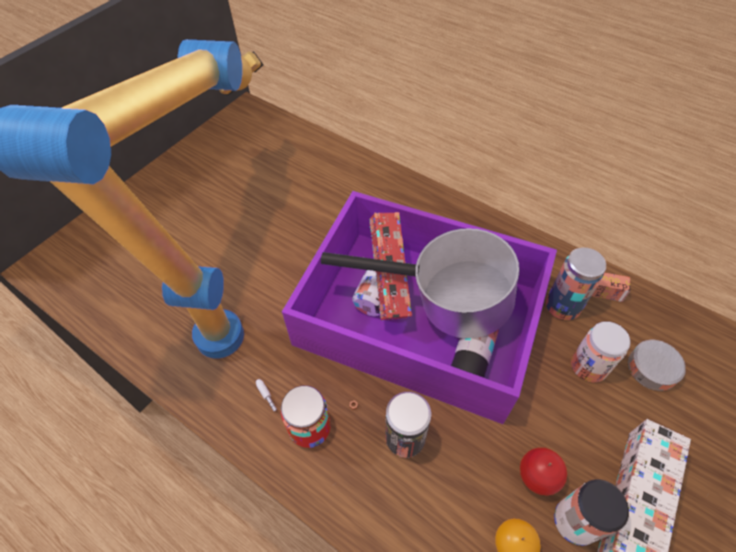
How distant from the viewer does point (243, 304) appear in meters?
1.02

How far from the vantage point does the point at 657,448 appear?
2.546 feet

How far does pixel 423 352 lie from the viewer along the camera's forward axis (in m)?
0.95

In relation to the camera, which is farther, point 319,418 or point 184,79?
point 319,418

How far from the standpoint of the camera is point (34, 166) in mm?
465

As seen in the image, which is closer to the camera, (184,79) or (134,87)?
(134,87)

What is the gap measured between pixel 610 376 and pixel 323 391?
509 millimetres

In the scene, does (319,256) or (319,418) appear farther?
(319,256)

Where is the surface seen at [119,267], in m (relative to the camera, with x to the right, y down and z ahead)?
(-0.517, -0.018, 1.075)

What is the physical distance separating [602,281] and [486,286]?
23.4 centimetres

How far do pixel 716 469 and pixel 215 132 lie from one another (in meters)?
1.26

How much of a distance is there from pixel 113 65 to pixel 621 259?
1.84m

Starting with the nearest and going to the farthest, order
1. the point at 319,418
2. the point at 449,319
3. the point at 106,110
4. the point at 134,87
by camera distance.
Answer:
1. the point at 106,110
2. the point at 134,87
3. the point at 319,418
4. the point at 449,319

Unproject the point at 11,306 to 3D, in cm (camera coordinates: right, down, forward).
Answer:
(-135.1, 11.7, 195.9)

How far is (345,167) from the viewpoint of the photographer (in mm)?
1233

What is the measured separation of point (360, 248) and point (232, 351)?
0.34 m

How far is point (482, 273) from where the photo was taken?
3.156 feet

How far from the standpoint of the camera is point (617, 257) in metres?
2.04

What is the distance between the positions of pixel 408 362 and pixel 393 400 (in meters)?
0.08

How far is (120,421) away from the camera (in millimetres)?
1695

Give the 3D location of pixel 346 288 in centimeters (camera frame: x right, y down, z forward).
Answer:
(-4.3, 2.5, 103.2)

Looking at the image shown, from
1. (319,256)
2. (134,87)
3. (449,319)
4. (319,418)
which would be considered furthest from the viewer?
(319,256)

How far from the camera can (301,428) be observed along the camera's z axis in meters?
0.78
